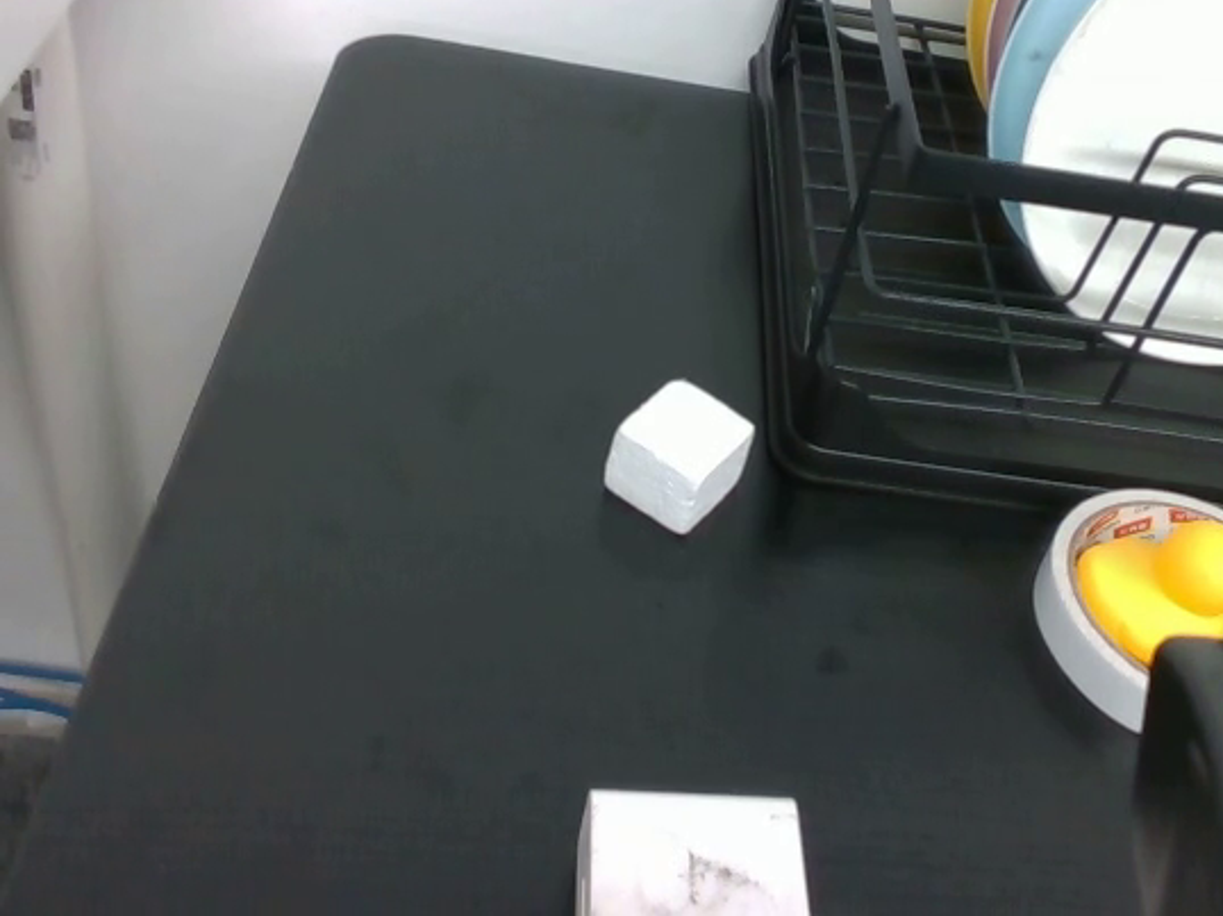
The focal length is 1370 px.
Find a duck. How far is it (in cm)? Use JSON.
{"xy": [1167, 583], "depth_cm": 44.4}
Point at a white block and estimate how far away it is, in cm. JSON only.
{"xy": [680, 455], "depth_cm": 44.7}
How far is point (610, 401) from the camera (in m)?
0.503
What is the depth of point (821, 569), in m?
0.457
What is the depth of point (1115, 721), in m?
0.430
